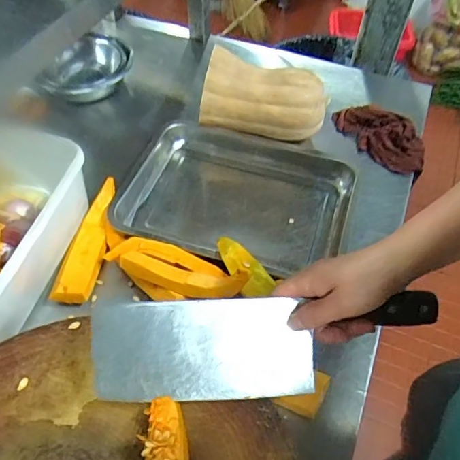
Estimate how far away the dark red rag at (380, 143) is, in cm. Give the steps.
Edge pixels: (333, 113), (422, 170)
Physical size ≈ 19.2 cm
Apparent size = sqrt((422 - 333)^2 + (170 - 113)^2) = 106 px
Focal length ≈ 450 px
Distance from the camera = focal length * physical size / apparent size = 450 * 19.2 / 106 = 81.5 cm
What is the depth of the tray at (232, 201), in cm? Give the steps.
Edge pixels: (132, 170), (345, 226)
Physical size ≈ 34.9 cm
Apparent size = sqrt((345 - 132)^2 + (226 - 170)^2) = 220 px
Distance from the camera = focal length * physical size / apparent size = 450 * 34.9 / 220 = 71.4 cm
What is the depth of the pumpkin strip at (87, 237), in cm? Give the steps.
Edge pixels: (113, 178), (63, 304)
Physical size ≈ 19.3 cm
Apparent size = sqrt((113 - 63)^2 + (304 - 178)^2) = 136 px
Distance from the camera = focal length * physical size / apparent size = 450 * 19.3 / 136 = 63.9 cm
